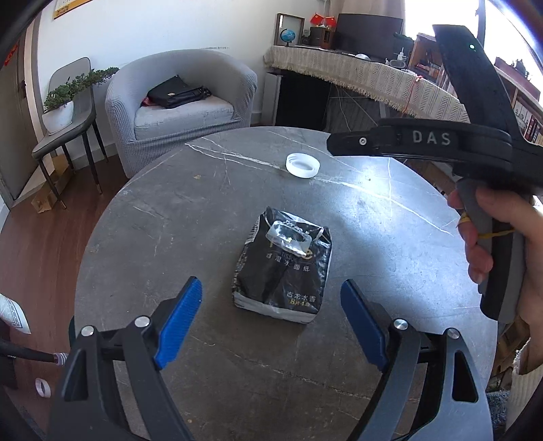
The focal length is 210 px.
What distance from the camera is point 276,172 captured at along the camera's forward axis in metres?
0.232

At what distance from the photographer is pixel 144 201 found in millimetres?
180

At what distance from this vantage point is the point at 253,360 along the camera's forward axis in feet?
0.342

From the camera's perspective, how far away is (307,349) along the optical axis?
11.1cm

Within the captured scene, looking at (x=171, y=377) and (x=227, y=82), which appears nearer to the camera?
(x=171, y=377)

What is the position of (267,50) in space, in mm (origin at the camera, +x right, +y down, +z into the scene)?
(-17, -1301, 1153)

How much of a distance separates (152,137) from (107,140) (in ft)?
2.443

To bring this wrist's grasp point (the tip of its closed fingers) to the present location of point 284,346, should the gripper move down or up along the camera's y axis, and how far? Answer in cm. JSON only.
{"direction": "down", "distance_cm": 4.0}

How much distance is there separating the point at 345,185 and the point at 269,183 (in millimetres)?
90

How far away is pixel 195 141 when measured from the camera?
26.8 cm

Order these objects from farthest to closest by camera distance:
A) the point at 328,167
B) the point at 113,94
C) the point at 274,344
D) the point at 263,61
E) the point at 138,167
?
the point at 263,61, the point at 138,167, the point at 113,94, the point at 328,167, the point at 274,344

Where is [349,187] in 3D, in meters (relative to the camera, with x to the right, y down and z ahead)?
(0.093, -0.044, 0.230)

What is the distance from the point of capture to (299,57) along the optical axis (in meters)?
0.966

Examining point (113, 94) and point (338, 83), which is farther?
point (338, 83)

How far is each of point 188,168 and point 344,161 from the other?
208 mm

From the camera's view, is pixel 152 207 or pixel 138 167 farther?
pixel 138 167

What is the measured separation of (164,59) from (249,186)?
1294 mm

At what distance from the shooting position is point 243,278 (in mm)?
119

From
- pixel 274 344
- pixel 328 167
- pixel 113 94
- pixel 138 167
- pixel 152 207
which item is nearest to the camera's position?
pixel 274 344

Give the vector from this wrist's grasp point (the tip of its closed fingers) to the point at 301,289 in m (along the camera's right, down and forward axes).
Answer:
(0.019, 0.003, -0.013)

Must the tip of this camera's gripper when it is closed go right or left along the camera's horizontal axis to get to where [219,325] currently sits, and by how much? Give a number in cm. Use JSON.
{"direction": "left", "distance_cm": 3.1}

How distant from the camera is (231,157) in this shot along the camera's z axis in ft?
0.802

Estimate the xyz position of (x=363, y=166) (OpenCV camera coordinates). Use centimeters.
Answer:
(13.5, -8.5, 27.2)

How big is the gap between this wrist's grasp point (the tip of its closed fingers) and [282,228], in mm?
36

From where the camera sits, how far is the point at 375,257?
0.165 metres

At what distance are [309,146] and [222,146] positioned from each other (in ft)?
0.411

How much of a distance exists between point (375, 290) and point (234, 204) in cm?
14.2
